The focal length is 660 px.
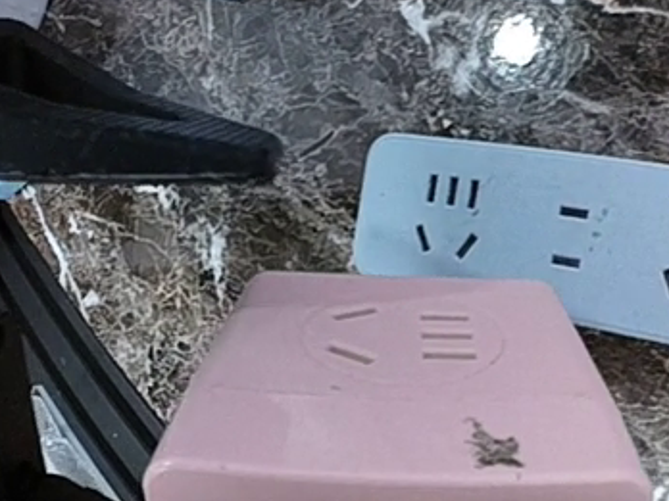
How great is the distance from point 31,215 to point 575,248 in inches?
12.09

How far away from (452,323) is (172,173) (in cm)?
4.8

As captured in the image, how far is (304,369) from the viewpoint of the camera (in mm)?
89

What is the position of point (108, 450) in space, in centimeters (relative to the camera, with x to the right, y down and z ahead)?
(-11.4, 10.0, 30.9)

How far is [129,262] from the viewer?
0.983 ft

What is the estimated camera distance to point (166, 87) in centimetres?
28.9

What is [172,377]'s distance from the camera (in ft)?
0.92

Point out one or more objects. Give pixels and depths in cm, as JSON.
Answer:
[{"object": "grey-blue power strip", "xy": [658, 252], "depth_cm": 14.7}, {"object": "pink cube adapter", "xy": [400, 492], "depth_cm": 6.8}]

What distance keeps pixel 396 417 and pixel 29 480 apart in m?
0.12

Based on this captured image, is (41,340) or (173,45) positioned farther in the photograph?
(41,340)

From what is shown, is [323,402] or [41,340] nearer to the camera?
[323,402]

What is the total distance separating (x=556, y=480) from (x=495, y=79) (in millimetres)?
158

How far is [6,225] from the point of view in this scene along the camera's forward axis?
1.222 ft

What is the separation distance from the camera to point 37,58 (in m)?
0.11

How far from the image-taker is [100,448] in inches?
12.35

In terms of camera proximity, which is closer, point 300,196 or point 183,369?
point 300,196

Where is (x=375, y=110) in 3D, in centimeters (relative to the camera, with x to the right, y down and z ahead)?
(1.4, -4.9, 22.6)

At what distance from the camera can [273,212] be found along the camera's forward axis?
0.822 ft
